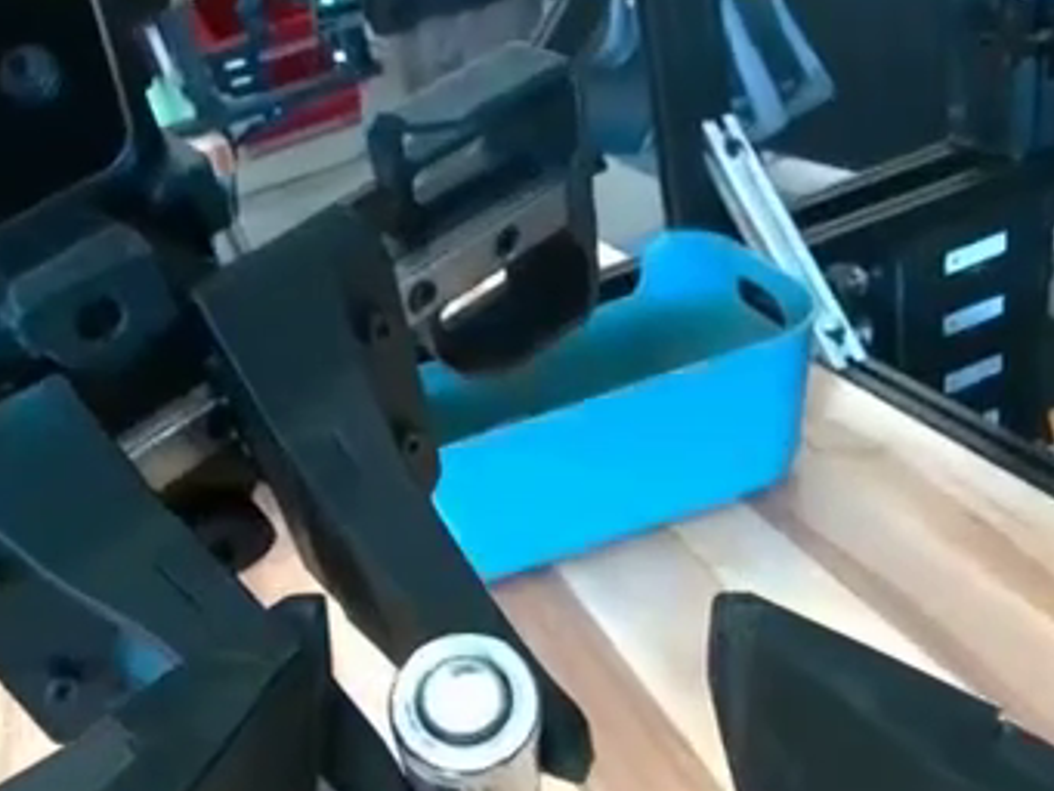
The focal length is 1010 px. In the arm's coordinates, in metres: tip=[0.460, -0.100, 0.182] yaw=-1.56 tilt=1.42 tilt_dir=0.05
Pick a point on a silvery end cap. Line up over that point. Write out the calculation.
Silvery end cap: at (468, 699)
Spot straight below the gripper: (535, 643)
Error right in the picture ≈ -0.008 m
Error up in the picture ≈ -0.007 m
Picture right, in the arm's axes = (cos(yaw), sin(yaw)) = (cos(-1.56), sin(-1.56)) = (0.011, -1.000)
Picture up, in the arm's axes = (-sin(yaw), cos(yaw)) = (1.000, 0.011)
Move = error right · picture right + error up · picture up = -0.008 · (0.011, -1.000) + (-0.007) · (1.000, 0.011) = (-0.007, 0.008) m
Target = tip + move = (0.460, -0.100) + (-0.007, 0.008) = (0.453, -0.092) m
Distance to move = √((-0.007)² + 0.008²) = 0.011 m
Lined up already (within 0.02 m)? 0.011 < 0.02, so yes
